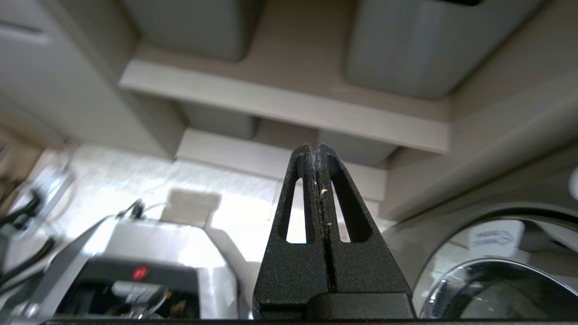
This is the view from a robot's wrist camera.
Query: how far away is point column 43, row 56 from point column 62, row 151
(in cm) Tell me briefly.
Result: The Euclidean distance from point column 62, row 151 to point column 43, row 56 measures 56.7 centimeters.
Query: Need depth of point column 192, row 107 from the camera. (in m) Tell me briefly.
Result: Point column 192, row 107 has a depth from the camera of 0.871 meters.
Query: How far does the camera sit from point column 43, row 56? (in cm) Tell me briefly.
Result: Looking through the camera, point column 43, row 56 is about 57.5 centimeters away.
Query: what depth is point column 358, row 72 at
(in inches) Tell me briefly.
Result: The camera is separated from point column 358, row 72 by 23.8 inches.
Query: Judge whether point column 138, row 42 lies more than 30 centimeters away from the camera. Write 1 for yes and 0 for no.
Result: 1
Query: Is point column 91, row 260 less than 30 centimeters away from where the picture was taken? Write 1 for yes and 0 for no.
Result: 0
